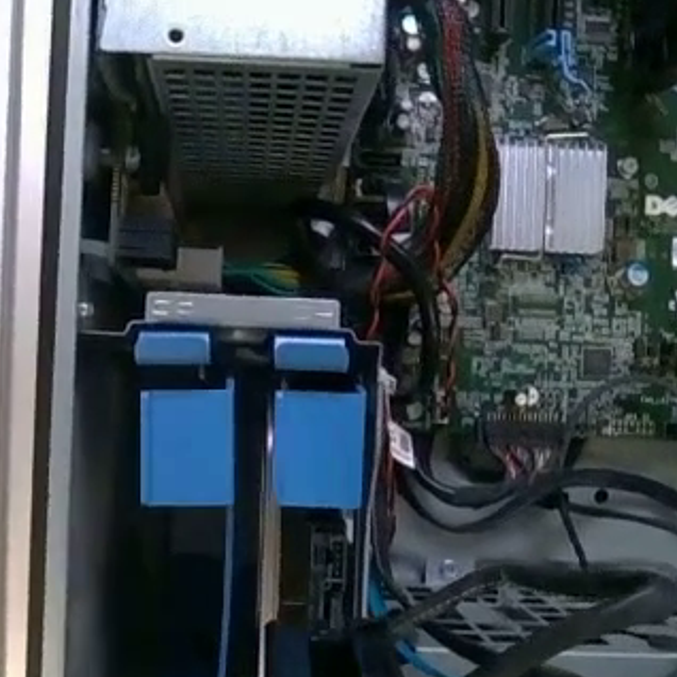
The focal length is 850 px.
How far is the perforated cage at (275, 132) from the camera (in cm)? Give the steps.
Real size ≈ 5.0 cm
Edge pixels: (170, 127), (353, 136)
Size in the image = sqrt((353 - 170)^2 + (136 - 127)^2) = 183 px
Depth = focal length * real size / size in the image = 850 * 5.0 / 183 = 23.2 cm
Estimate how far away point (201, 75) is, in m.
0.19
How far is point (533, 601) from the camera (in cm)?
31.4
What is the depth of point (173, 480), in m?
0.19
